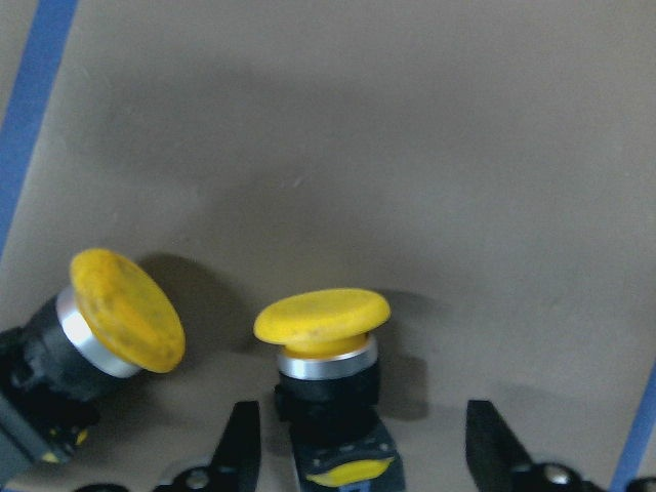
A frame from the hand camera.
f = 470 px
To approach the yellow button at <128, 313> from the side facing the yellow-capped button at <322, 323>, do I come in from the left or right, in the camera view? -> right
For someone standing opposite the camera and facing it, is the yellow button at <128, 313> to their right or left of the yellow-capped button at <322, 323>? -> right
